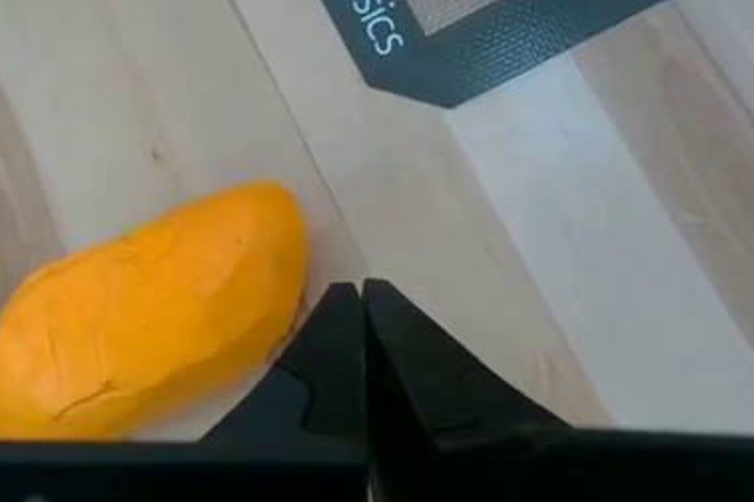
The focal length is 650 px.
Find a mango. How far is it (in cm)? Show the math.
Location: (142, 323)
Edge pixels: (110, 241), (182, 405)
Span in pixels = √((182 − 110)² + (405 − 241)²) = 179 px
Actual span ≈ 5.1 cm
Depth = focal length × actual span / span in pixels = 650 × 5.1 / 179 = 18.5 cm
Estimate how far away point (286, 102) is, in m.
0.221
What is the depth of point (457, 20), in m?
0.212
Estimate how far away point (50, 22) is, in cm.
24.6
